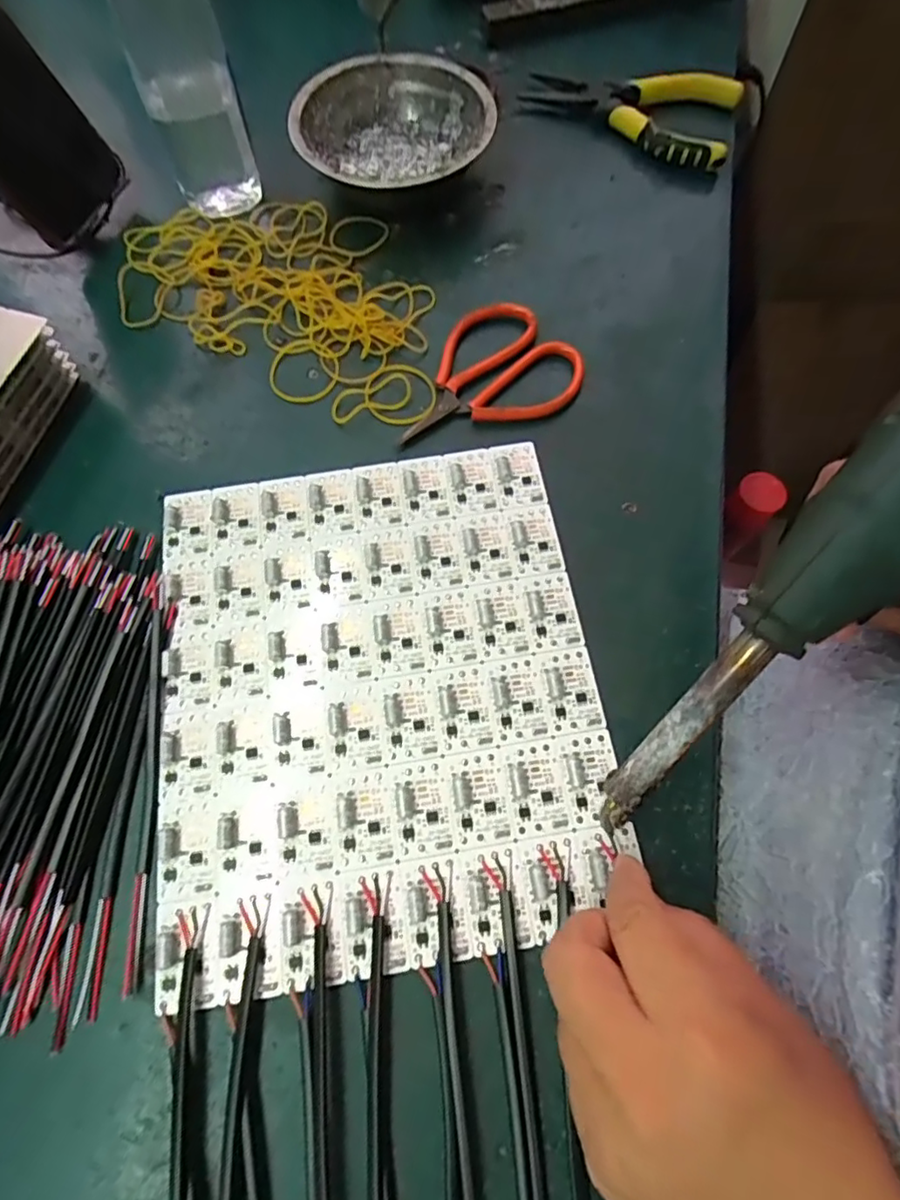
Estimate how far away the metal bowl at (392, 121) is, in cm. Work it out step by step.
Edges: (286, 124), (498, 115)
True size ≈ 13.7 cm
Size in the image = sqrt((498 - 286)^2 + (124 - 115)^2) = 212 px
Focal length ≈ 580 px
Distance = focal length * true size / size in the image = 580 * 13.7 / 212 = 37.5 cm
